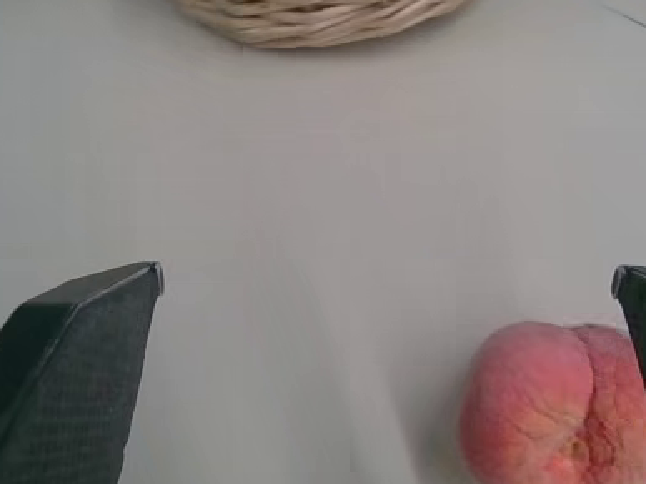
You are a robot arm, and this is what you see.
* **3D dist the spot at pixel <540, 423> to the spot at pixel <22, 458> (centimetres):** 13.9
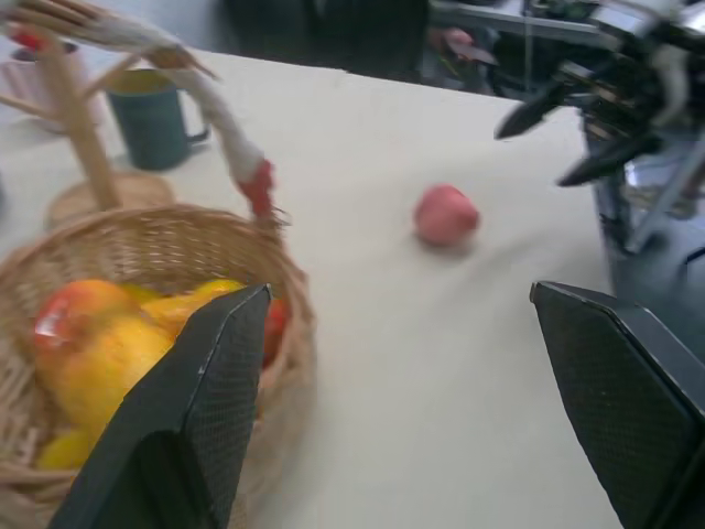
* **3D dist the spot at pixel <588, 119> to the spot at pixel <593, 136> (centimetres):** 1.3
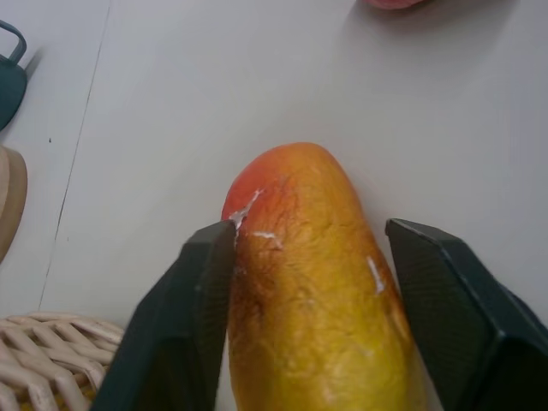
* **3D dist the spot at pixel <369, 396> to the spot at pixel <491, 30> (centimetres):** 12.9
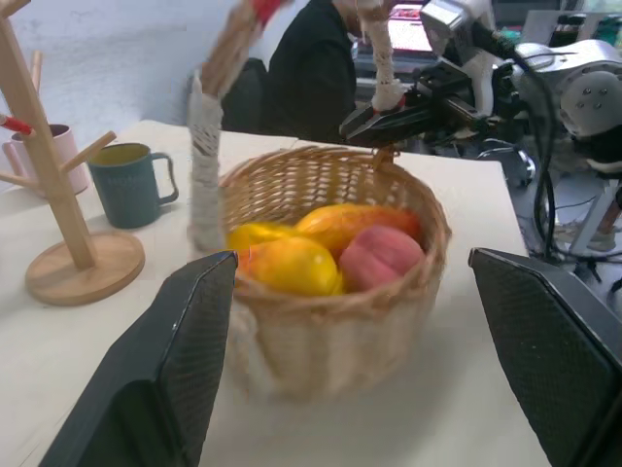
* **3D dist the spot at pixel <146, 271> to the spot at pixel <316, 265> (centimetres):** 26.1
